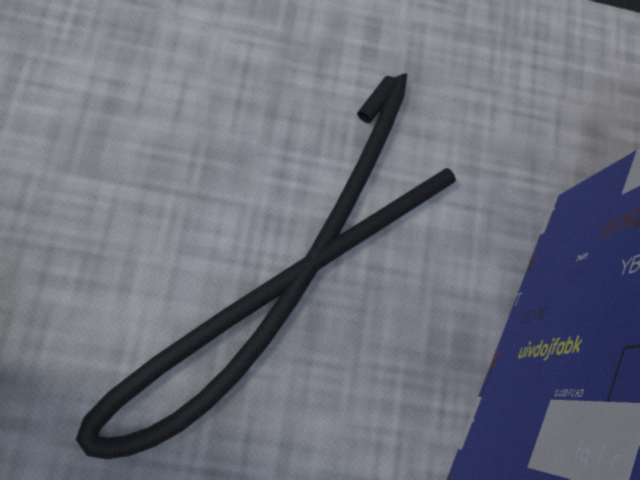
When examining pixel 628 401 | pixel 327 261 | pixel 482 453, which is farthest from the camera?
pixel 327 261

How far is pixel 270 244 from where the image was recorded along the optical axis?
0.204m

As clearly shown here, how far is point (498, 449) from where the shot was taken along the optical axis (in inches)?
6.66

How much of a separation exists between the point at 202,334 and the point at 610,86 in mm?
189

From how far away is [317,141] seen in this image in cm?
21.6

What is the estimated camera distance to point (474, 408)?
0.652ft

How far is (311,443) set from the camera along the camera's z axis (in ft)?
0.623

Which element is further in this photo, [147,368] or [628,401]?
[147,368]

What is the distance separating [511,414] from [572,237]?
61 millimetres

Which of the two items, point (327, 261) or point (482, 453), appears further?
point (327, 261)

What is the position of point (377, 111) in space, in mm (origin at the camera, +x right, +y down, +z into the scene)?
(21, -47, 217)

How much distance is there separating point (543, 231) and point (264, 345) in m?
0.110

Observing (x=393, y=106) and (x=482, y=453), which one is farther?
(x=393, y=106)

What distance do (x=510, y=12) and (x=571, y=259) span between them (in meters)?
0.115

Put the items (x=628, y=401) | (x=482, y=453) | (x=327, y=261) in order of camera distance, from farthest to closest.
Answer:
1. (x=327, y=261)
2. (x=482, y=453)
3. (x=628, y=401)

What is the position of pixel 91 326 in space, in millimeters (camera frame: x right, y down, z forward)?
(-73, 28, 189)

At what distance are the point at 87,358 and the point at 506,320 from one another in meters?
0.142

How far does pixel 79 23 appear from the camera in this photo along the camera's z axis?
213 mm

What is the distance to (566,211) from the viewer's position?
0.675 ft

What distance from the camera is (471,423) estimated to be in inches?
7.69

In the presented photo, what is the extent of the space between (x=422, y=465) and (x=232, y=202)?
109mm

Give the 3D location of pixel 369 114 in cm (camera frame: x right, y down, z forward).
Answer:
(1.8, -4.6, 21.4)

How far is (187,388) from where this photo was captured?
7.42 inches
